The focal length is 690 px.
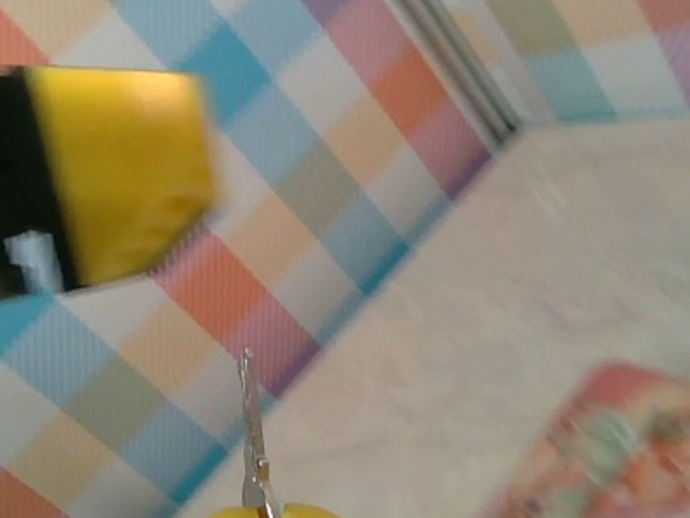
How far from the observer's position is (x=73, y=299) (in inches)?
28.16

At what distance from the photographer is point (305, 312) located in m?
0.859

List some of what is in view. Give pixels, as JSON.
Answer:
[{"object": "thin silvery key", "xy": [254, 423]}]

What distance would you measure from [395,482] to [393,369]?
140mm

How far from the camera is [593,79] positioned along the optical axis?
31.14 inches

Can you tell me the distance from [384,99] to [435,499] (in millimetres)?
521

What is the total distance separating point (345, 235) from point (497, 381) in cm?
34.2

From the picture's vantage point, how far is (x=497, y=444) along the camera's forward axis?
0.534 meters

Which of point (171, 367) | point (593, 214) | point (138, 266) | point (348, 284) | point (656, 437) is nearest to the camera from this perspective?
point (138, 266)

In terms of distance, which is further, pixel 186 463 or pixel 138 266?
pixel 186 463

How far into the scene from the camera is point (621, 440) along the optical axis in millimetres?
368

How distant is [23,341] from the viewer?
0.693m

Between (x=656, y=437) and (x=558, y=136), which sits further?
(x=558, y=136)

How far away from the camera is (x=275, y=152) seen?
0.815m

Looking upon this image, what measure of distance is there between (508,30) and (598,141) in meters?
0.172

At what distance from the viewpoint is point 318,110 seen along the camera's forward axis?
83.7 centimetres

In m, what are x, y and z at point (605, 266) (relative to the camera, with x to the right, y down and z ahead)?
(0.219, 0.007, 0.611)

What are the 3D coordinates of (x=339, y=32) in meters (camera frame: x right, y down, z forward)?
(-0.008, -0.273, 0.840)
